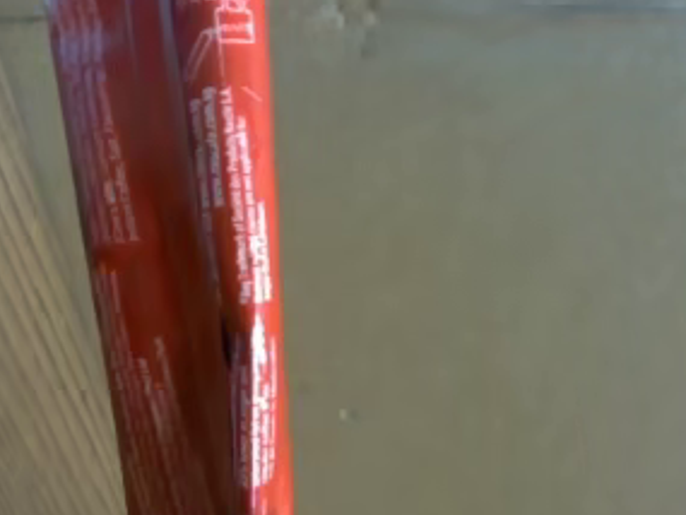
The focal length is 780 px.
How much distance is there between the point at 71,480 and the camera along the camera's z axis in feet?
0.99

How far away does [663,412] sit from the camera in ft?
1.12

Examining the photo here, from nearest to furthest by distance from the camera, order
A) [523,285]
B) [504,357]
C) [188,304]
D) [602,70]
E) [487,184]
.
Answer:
[188,304]
[602,70]
[487,184]
[523,285]
[504,357]

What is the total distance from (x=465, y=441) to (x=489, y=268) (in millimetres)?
102

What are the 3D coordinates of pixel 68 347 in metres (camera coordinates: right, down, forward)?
(-0.108, 0.036, 0.297)

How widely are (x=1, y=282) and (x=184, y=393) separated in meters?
0.18

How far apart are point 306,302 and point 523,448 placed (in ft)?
0.42

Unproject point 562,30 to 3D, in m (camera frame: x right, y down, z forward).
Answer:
(0.063, -0.066, 0.237)

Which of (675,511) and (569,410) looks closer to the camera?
(569,410)

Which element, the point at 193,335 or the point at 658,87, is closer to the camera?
the point at 193,335

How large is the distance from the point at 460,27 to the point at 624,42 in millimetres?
48

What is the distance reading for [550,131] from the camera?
259 millimetres

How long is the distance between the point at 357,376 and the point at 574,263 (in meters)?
0.10

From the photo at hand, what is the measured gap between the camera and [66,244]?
0.29 metres

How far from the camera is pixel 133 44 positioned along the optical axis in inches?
3.39

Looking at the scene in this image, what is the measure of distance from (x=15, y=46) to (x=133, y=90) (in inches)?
7.34

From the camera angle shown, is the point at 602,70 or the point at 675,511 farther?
the point at 675,511

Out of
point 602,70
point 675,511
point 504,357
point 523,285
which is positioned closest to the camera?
point 602,70

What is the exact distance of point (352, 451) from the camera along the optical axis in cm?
36.7

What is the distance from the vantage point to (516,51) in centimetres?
24.1

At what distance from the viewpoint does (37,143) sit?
268mm

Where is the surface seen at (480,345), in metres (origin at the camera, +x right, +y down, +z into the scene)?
(0.054, 0.036, 0.321)

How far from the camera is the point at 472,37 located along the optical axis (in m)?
0.24
